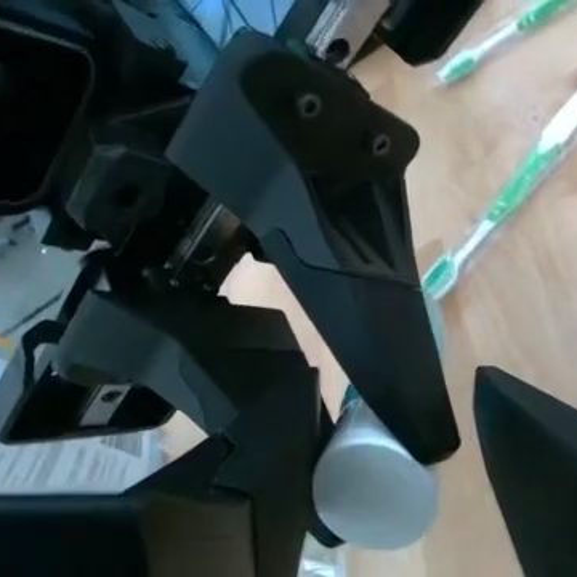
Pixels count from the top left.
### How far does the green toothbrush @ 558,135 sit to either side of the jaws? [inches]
Right: 4.5 in.

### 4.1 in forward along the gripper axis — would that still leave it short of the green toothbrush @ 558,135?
Yes.

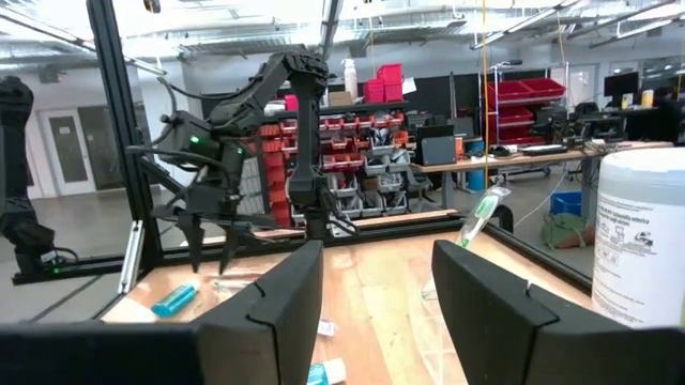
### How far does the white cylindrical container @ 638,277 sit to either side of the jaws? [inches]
Right: 8.8 in.

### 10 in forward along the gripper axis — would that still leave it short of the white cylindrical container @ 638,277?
No.

